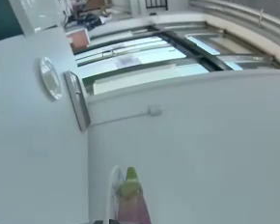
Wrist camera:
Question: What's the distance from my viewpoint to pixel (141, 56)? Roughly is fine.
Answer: ~275 centimetres.

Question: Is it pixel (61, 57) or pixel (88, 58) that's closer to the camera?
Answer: Pixel (61, 57).

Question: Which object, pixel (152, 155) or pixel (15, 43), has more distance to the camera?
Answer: Pixel (152, 155).

